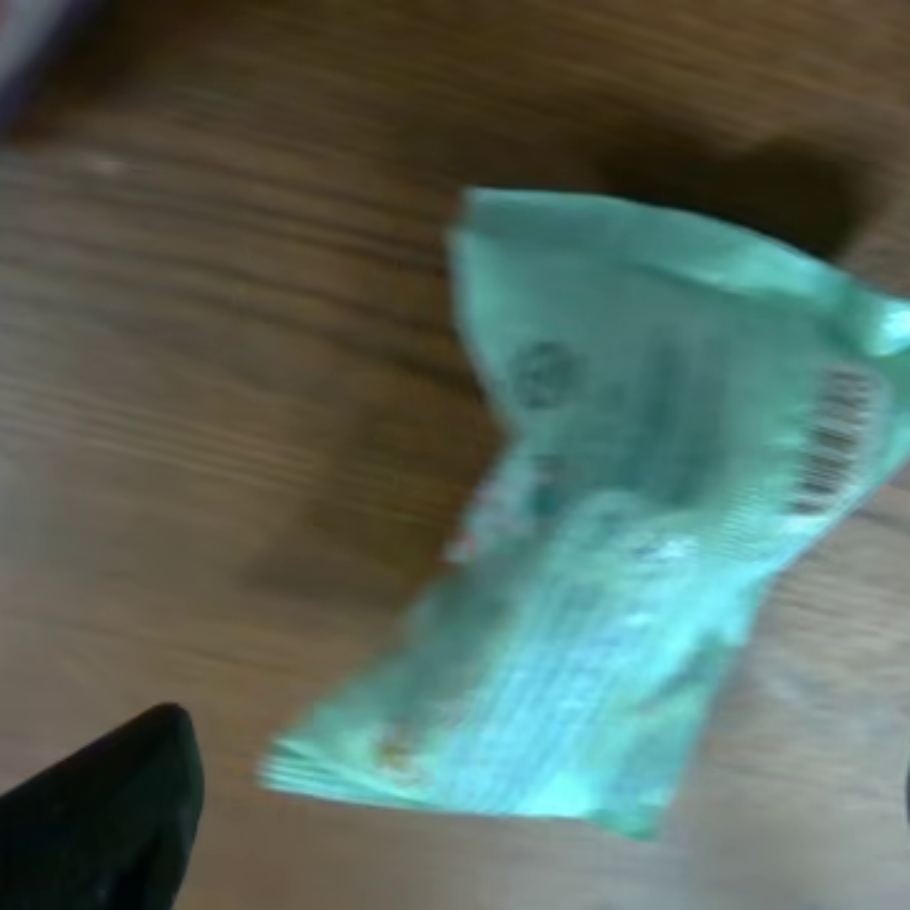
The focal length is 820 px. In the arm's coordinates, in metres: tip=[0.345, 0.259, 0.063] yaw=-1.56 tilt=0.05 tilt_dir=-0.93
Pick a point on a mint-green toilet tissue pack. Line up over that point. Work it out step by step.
Mint-green toilet tissue pack: pixel (721, 388)
Where the gripper would land: (541, 620)
Gap right in the picture ≈ 0.025 m
Gap up in the picture ≈ 0.033 m
Picture right, in the arm's axes = (cos(yaw), sin(yaw)) = (cos(-1.56), sin(-1.56)) = (0.011, -1.000)
Picture up, in the arm's axes = (-sin(yaw), cos(yaw)) = (1.000, 0.011)
Move = gap right × picture right + gap up × picture up = 0.025 × (0.011, -1.000) + 0.033 × (1.000, 0.011) = (0.033, -0.025) m
Goal = tip + move = (0.345, 0.259) + (0.033, -0.025) = (0.378, 0.234) m
Length of the move = √(0.033² + (-0.025)²) = 0.041 m
Lined up before moving (within 0.02 m)? 0.041 ≥ 0.02, so no
